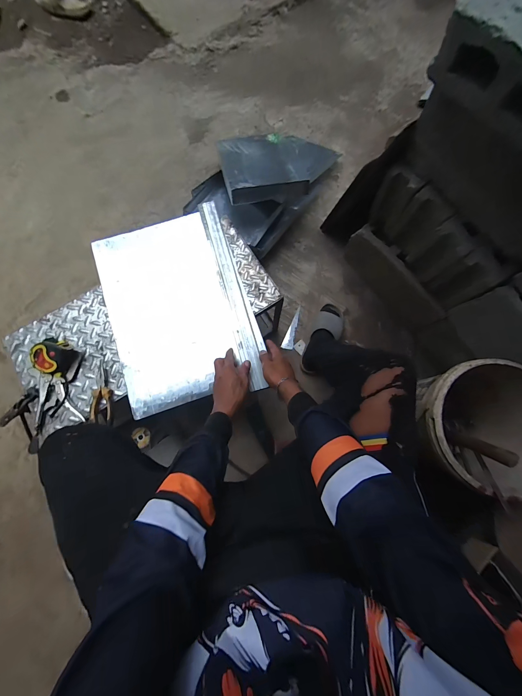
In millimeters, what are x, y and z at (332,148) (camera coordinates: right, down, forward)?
(320, -890, 1175)

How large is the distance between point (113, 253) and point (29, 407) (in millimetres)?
438

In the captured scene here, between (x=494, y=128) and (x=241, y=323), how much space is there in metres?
0.590

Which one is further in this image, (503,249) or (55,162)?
(55,162)

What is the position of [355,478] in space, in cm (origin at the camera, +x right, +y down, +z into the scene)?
(12.3, 17.0, 34.3)

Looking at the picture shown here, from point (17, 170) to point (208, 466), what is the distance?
161.1 centimetres

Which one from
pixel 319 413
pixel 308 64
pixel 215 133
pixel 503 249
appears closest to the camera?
pixel 319 413

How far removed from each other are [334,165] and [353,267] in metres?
0.529

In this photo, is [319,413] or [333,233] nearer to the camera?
[319,413]

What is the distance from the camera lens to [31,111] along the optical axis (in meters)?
1.238

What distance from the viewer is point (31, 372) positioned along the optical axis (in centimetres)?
64.9

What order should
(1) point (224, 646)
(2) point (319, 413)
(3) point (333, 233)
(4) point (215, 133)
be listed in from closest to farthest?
(1) point (224, 646) < (2) point (319, 413) < (3) point (333, 233) < (4) point (215, 133)

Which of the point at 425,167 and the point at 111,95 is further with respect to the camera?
the point at 111,95

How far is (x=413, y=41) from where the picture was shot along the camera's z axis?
129.8cm

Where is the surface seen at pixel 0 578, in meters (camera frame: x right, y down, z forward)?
(-0.801, 0.707, 0.810)

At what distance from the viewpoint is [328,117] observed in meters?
1.243

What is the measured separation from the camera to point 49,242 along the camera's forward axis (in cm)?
106.8

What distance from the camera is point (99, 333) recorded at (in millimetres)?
683

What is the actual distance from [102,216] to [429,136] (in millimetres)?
1173

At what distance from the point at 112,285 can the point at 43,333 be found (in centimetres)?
21.2

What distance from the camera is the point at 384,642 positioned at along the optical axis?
20.4 centimetres

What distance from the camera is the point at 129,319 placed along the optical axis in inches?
27.11

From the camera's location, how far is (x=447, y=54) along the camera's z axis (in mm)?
446
